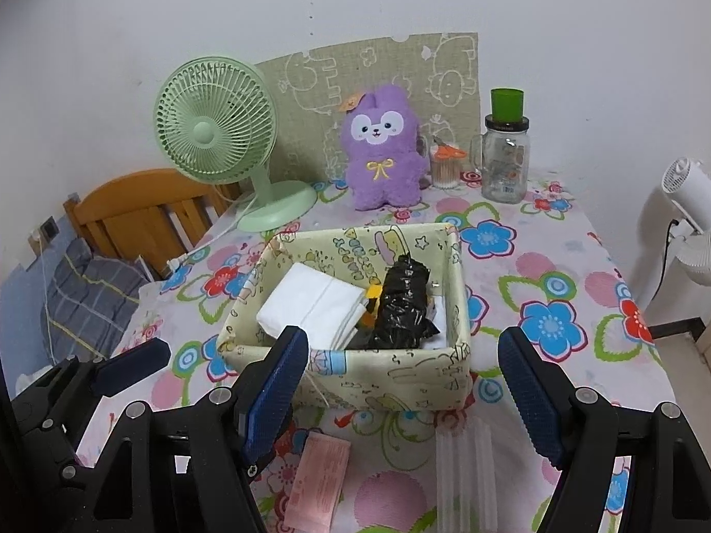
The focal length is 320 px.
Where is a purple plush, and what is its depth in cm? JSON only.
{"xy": [384, 149], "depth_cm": 49.5}
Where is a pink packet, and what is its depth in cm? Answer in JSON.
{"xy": [317, 483], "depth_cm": 19.6}
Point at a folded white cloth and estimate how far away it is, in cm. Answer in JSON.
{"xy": [312, 303], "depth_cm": 24.9}
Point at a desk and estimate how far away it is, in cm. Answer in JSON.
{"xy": [570, 267], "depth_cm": 37.1}
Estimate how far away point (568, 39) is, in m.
0.434
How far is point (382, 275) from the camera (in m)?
0.341
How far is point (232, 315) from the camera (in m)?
0.237
